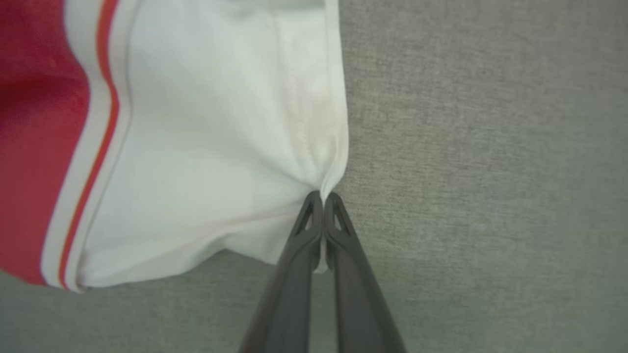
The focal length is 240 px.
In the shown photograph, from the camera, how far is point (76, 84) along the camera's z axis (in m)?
0.097

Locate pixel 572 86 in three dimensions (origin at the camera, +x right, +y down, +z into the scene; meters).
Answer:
(0.119, -0.041, 0.104)

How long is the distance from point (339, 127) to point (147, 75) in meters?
0.079

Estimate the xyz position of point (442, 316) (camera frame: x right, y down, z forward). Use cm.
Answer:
(6.0, 6.5, 10.9)

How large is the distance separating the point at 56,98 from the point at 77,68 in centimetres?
1.6

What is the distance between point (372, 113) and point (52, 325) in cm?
17.2

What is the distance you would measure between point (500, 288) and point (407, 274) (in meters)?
0.047

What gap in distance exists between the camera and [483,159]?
103 mm

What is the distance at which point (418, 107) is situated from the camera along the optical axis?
10.0cm

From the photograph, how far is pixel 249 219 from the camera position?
10.0 cm

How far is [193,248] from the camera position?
100 millimetres

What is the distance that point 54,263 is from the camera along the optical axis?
10.0 cm

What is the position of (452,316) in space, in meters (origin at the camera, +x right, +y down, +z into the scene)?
(0.064, 0.066, 0.109)

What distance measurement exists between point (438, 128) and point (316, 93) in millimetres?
53

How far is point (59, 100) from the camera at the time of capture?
3.83 inches

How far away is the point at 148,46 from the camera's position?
0.303 feet

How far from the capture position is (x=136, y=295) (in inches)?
3.95

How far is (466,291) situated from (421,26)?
0.390 feet
